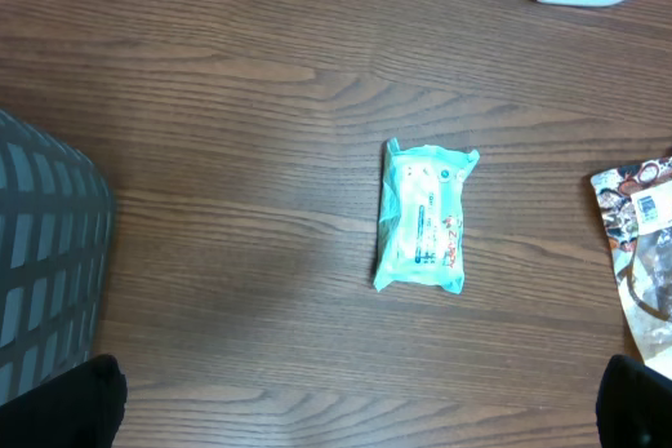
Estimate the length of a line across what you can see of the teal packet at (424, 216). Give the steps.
Actual size ~ 11.6 cm
Edges: (416, 281), (433, 145)
Apparent size = sqrt((433 - 416)**2 + (281 - 145)**2) = 137 px
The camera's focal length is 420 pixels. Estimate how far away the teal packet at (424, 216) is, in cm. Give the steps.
Distance from the camera = focal length * actual size / apparent size = 420 * 11.6 / 137 = 35.6 cm
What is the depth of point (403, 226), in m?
0.35
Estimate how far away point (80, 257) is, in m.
0.26
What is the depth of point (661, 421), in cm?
7.5
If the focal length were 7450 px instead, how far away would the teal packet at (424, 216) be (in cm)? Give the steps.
Distance from the camera = focal length * actual size / apparent size = 7450 * 11.6 / 137 = 630.8 cm
